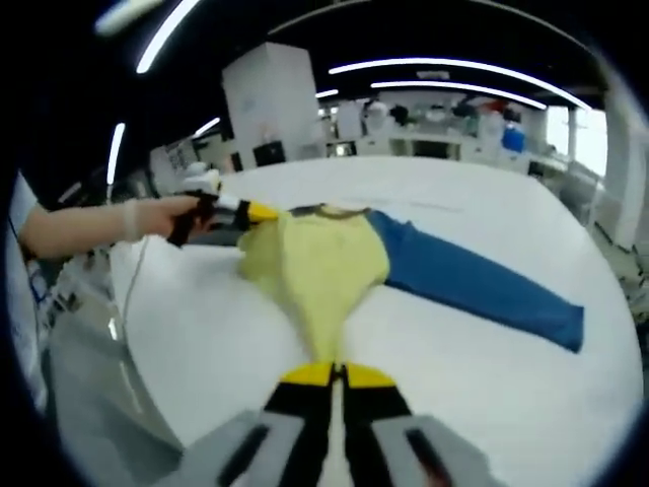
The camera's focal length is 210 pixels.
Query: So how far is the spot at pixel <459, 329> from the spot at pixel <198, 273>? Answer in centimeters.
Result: 44.4 centimeters
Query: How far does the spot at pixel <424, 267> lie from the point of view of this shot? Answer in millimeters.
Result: 277 millimeters
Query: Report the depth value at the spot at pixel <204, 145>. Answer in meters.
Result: 4.519 meters
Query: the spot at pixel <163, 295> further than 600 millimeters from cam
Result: no
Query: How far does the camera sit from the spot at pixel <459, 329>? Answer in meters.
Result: 0.193 meters
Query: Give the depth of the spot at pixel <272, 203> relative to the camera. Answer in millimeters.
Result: 607 millimeters
